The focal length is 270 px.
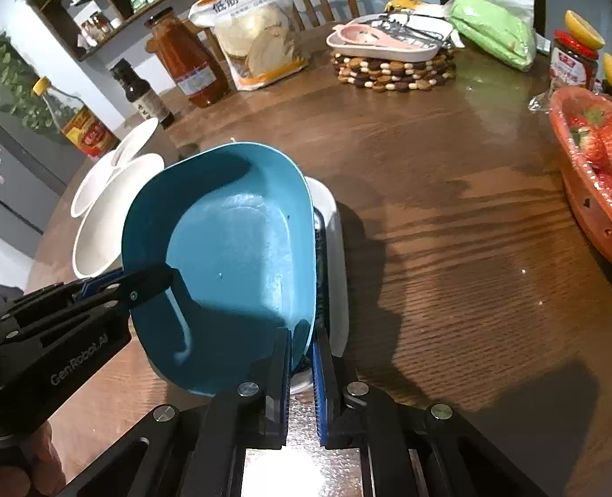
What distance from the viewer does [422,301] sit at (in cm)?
15.2

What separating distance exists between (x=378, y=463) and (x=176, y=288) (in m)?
0.15

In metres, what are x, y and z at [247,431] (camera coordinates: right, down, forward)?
(-0.016, 0.050, 0.061)

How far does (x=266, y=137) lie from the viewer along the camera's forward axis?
0.914 feet

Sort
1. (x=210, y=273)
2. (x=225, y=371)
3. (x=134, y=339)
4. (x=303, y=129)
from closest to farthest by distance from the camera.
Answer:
(x=225, y=371) → (x=210, y=273) → (x=134, y=339) → (x=303, y=129)

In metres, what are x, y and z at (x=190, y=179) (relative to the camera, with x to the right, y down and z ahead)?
(-0.069, -0.042, 0.151)

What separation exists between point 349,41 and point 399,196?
211 millimetres

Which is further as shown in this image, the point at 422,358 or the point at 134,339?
the point at 134,339

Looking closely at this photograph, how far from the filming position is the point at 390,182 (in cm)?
20.1

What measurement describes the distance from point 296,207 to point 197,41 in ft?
1.18

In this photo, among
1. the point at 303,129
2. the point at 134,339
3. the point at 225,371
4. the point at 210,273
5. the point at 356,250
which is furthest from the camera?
the point at 303,129

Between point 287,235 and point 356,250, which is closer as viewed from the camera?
point 287,235

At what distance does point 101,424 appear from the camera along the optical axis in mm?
168

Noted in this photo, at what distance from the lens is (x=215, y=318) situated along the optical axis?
0.14m

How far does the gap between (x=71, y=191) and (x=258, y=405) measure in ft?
2.39

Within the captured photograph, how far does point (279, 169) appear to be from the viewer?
0.449 ft

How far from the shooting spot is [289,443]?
0.13 metres

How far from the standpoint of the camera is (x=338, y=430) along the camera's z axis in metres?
0.06

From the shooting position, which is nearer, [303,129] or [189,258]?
[189,258]

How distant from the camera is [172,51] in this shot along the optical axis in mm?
285

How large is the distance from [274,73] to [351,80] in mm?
117

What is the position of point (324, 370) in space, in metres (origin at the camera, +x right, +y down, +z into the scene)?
(0.006, 0.041, 0.086)

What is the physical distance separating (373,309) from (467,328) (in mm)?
60
